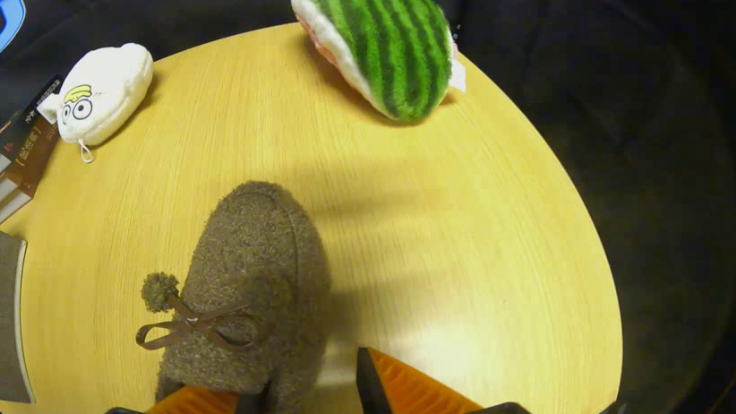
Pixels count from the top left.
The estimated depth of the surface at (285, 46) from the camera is 38 cm.
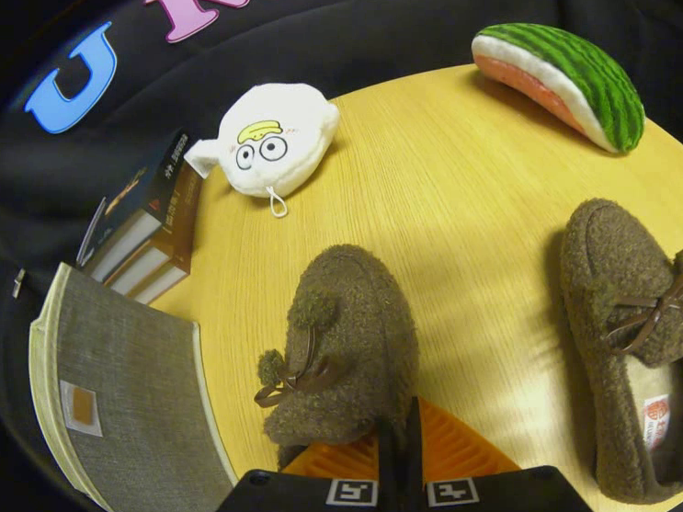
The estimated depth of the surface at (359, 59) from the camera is 54 cm.
